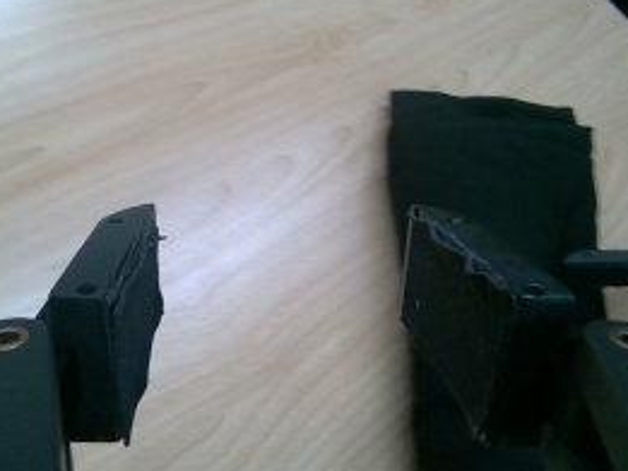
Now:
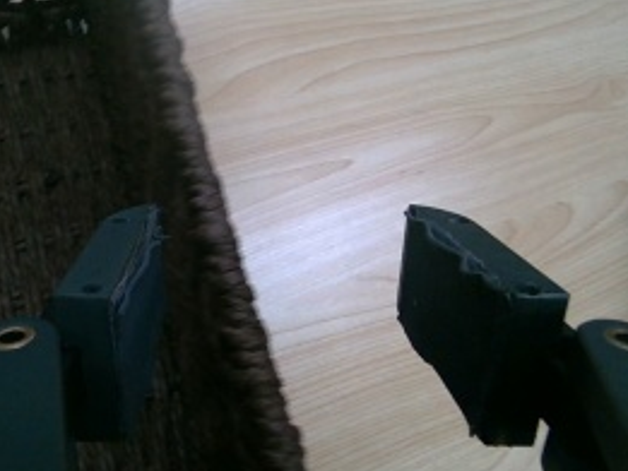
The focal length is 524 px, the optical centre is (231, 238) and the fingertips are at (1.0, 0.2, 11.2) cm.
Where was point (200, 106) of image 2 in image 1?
out of view
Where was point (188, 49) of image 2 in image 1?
out of view
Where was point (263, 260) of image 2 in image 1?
out of view
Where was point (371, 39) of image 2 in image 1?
[68, 21]
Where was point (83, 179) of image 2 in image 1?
out of view
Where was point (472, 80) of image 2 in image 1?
[183, 49]
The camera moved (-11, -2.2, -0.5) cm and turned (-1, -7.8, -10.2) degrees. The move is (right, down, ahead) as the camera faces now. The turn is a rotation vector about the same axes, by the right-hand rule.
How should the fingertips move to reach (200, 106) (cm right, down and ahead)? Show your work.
Same point in image 1: out of view, so can't triangulate
Depth by eye: about 26.4 cm
Right of the camera = (x - centre x) * depth / focal length = (200 - 231) * 26.4 / 524 = -1.6 cm
Down from the camera = (y - centre y) * depth / focal length = (106 - 238) * 26.4 / 524 = -6.7 cm
Offset = (right, down, depth) - fingertips = (-1.6, -6.7, 26.4) - (1.0, 0.2, 11.2) = (-2.6, -6.9, 15.2) cm
Between the fingers? no
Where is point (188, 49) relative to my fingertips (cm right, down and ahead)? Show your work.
Same point in image 1: out of view, so can't triangulate
Depth by eye: about 27.5 cm
Right of the camera = (x - centre x) * depth / focal length = (188 - 231) * 27.5 / 524 = -2.3 cm
Down from the camera = (y - centre y) * depth / focal length = (49 - 238) * 27.5 / 524 = -9.9 cm
Offset = (right, down, depth) - fingertips = (-2.3, -9.9, 27.5) - (1.0, 0.2, 11.2) = (-3.3, -10.1, 16.3) cm
Between the fingers? no
